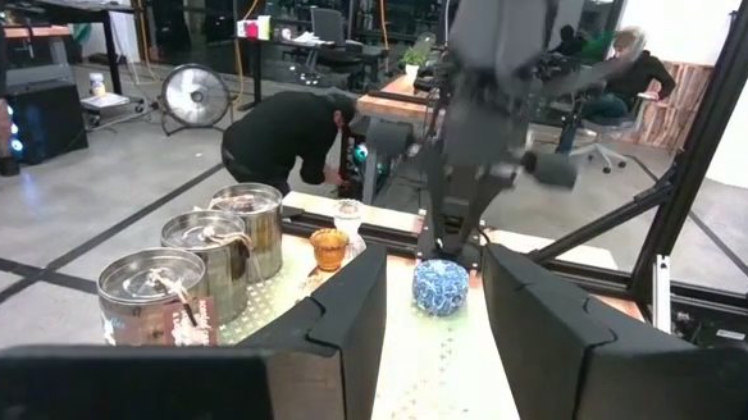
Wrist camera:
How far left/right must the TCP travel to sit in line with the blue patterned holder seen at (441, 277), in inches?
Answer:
1.4 to the right
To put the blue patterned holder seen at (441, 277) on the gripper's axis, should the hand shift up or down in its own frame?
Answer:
down
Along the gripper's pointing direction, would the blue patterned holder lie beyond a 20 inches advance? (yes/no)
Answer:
No
